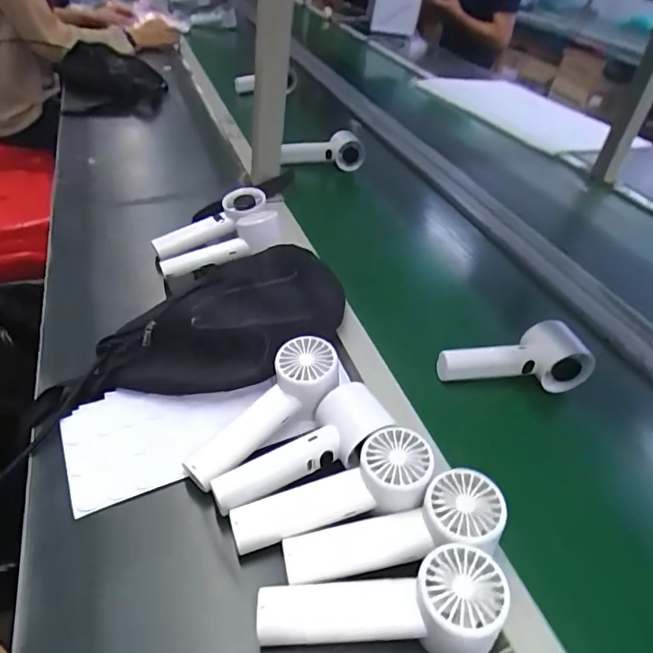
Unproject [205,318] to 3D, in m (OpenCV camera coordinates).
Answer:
(-0.121, -0.007, 0.491)

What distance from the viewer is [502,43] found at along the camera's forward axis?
2179 millimetres

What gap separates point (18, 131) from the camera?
1.474 m

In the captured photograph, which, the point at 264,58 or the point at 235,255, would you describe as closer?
the point at 235,255

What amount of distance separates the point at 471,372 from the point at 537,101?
4.046 ft

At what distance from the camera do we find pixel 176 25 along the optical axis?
145.4cm

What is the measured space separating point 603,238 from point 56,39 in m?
1.376

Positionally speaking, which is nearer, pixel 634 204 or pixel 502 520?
pixel 502 520

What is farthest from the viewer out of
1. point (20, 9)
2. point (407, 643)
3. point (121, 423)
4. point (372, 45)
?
point (372, 45)

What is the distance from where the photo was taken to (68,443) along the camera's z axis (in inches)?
16.29

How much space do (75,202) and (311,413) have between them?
61.4 centimetres

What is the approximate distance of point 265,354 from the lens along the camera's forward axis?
1.496 feet

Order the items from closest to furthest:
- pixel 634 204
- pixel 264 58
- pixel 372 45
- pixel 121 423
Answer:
pixel 121 423 < pixel 264 58 < pixel 634 204 < pixel 372 45

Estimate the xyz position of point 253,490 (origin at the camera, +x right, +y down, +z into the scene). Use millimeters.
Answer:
(-56, 126, 373)

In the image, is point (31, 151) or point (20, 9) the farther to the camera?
point (31, 151)

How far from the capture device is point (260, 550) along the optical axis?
356mm

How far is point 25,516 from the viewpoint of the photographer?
1.203ft

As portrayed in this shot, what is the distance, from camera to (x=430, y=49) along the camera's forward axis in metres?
2.171

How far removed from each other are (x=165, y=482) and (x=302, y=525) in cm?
12.1

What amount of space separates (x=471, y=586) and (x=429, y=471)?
0.080m

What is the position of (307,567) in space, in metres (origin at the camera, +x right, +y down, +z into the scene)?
(-0.013, 0.167, 0.337)

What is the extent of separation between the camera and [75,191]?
2.687 ft

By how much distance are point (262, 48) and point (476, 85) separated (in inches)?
34.99
